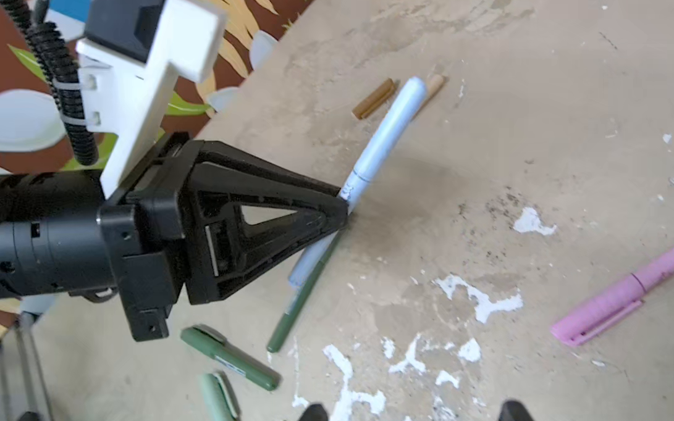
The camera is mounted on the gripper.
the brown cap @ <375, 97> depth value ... 47 centimeters
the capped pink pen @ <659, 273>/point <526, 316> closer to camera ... the capped pink pen @ <659, 273>
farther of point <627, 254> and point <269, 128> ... point <269, 128>
